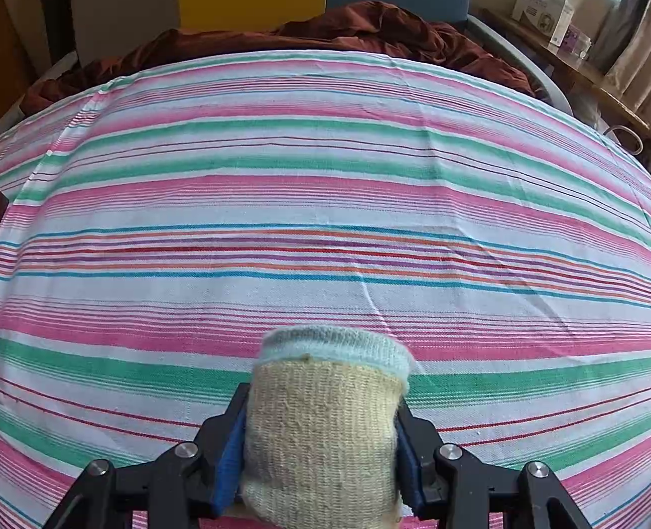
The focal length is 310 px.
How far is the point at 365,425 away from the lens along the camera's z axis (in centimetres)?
8.0

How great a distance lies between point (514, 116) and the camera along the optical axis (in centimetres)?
26.1

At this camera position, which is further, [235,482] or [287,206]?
[287,206]

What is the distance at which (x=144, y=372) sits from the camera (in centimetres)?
11.7

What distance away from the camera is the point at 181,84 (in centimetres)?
24.7

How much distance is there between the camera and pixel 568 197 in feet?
0.674

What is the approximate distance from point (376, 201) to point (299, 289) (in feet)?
0.236

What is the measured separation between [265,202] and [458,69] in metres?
0.490

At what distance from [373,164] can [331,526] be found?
191mm

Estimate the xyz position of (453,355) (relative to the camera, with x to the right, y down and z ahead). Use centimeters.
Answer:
(6.1, 4.1, 13.2)

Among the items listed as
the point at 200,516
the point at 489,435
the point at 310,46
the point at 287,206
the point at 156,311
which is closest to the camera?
the point at 200,516

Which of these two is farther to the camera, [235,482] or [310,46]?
[310,46]

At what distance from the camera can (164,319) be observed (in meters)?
0.131

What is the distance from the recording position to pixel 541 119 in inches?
10.82

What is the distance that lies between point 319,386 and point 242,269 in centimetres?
8.1

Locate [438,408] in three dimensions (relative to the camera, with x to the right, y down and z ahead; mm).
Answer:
(51, 62, 119)

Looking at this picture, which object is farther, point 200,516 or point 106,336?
point 106,336

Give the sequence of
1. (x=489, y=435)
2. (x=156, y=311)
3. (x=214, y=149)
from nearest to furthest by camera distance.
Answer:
(x=489, y=435)
(x=156, y=311)
(x=214, y=149)

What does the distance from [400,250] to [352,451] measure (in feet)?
0.355

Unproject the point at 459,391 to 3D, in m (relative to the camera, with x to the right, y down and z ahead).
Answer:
(0.062, 0.056, 0.123)

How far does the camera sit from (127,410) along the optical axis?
10.7 cm

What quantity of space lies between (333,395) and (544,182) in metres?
0.249

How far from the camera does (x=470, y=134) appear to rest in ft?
0.740
